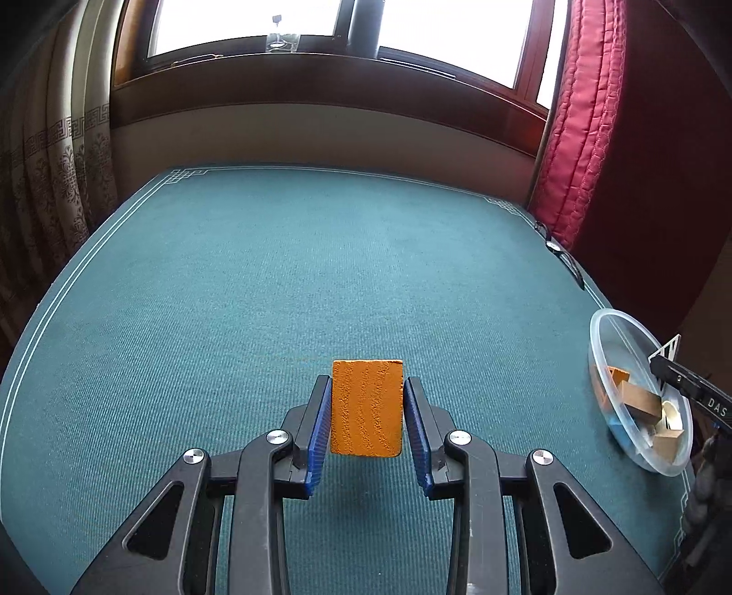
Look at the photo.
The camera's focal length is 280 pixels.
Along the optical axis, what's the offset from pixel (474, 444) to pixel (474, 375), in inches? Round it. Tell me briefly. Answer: The difference in camera distance, pixel (474, 375) minus pixel (474, 444), is 5 inches.
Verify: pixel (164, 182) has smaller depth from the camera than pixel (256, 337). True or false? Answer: false
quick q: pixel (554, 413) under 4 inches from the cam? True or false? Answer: false
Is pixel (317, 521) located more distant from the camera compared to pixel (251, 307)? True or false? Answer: false
